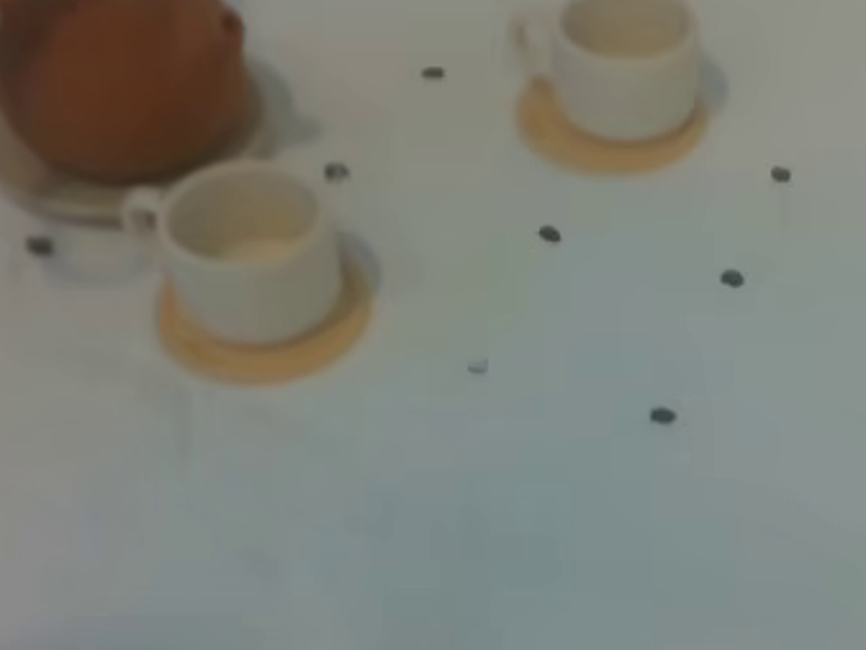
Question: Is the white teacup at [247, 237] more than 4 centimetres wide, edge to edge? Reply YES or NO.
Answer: YES.

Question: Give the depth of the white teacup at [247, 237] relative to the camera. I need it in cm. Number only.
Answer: 53.6

